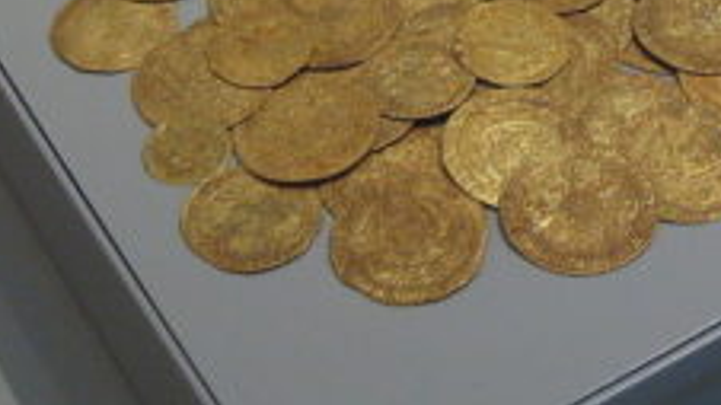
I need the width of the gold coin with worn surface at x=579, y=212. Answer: It's about 34 mm across.
